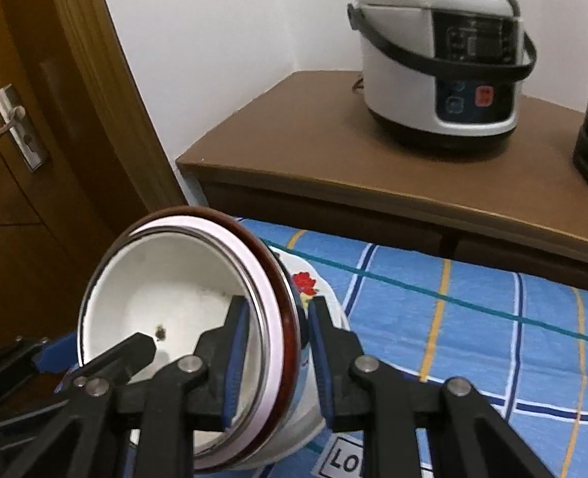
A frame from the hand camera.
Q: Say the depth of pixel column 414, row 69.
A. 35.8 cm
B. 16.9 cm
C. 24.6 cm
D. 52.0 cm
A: C
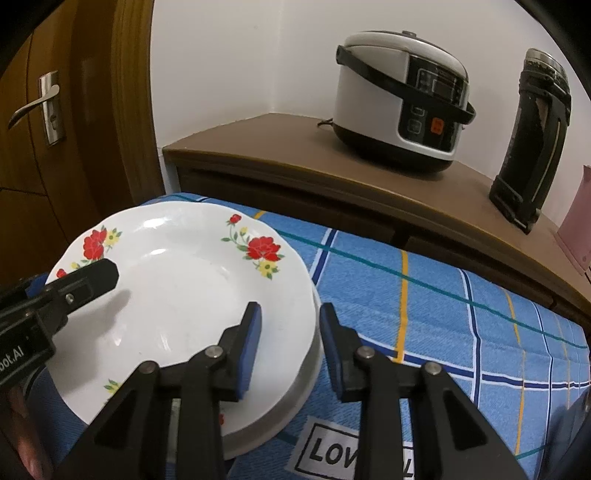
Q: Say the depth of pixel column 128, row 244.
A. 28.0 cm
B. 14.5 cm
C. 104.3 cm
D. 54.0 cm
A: B
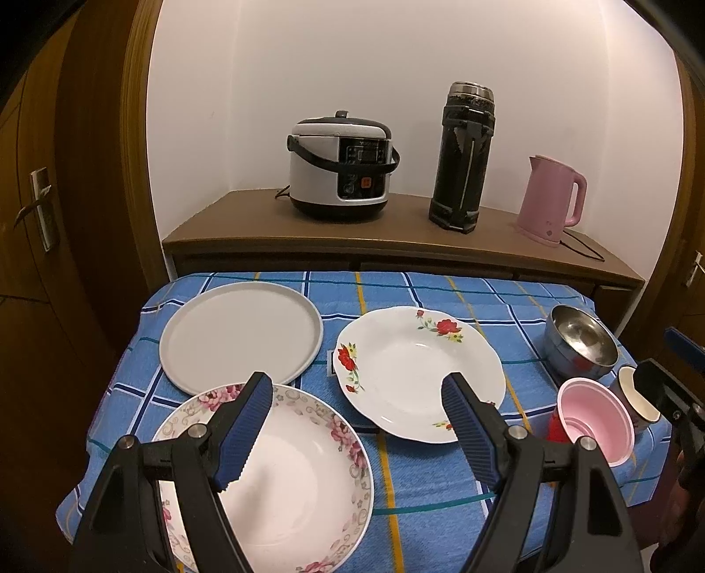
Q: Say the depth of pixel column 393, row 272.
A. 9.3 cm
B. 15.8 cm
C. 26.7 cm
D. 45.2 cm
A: D
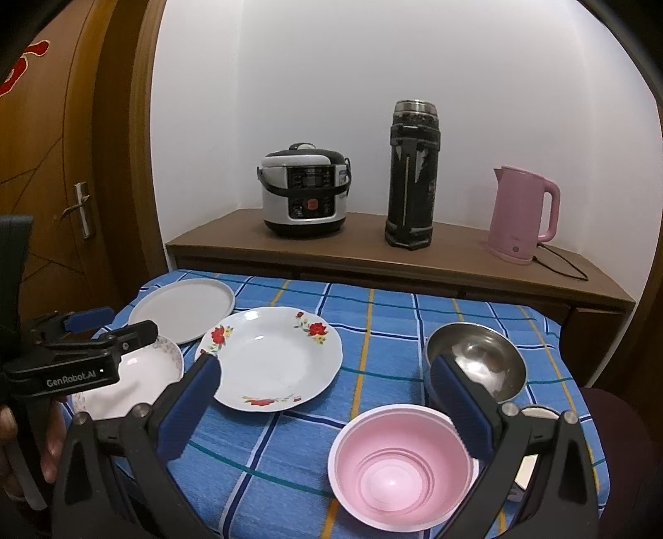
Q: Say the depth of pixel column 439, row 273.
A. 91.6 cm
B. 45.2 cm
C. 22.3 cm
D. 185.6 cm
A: B
